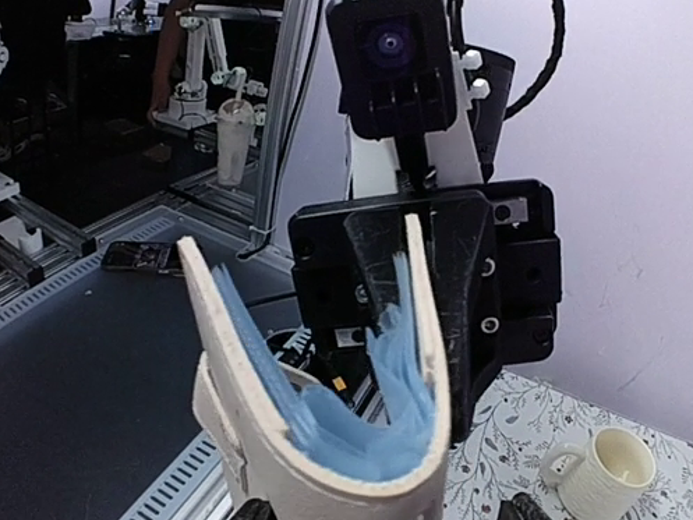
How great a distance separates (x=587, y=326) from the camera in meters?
0.655

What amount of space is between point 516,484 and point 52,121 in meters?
3.481

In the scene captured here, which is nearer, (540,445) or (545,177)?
(540,445)

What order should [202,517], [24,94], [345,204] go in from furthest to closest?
[24,94], [202,517], [345,204]

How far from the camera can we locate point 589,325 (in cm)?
65.4

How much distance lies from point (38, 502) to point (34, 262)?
15.80 inches

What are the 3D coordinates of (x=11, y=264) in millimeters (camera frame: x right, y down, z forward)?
(-534, 2, 630)

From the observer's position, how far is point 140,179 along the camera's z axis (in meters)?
2.668

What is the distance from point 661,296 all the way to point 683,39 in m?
0.363

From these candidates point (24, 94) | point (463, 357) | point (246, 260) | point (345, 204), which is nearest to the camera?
point (463, 357)

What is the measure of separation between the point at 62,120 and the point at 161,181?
1.091 meters

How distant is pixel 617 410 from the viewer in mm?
682

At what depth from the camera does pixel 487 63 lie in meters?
0.209

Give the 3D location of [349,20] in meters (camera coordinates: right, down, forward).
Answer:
(0.000, -0.069, 0.126)

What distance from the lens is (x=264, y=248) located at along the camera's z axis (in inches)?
32.45

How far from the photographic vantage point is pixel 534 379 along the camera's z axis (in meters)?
0.722

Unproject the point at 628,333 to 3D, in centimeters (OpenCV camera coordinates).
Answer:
(42.7, 11.1, 62.9)

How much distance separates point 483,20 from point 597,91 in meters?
0.175

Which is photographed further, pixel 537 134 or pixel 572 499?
pixel 537 134

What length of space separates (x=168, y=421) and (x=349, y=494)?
49.4cm

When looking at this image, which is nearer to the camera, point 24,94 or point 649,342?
point 649,342

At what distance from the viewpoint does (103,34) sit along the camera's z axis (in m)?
2.918

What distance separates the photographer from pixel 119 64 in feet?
10.575
